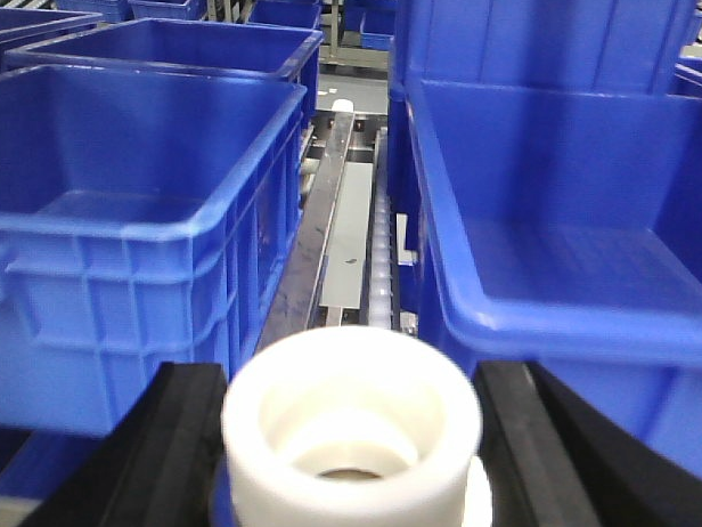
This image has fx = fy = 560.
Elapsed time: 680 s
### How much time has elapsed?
680 s

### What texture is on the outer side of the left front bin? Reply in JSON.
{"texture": "vertical ribs"}

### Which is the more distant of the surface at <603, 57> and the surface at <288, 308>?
The surface at <603, 57>.

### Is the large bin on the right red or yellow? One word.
Blue

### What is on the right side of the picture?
A blue plastic bin

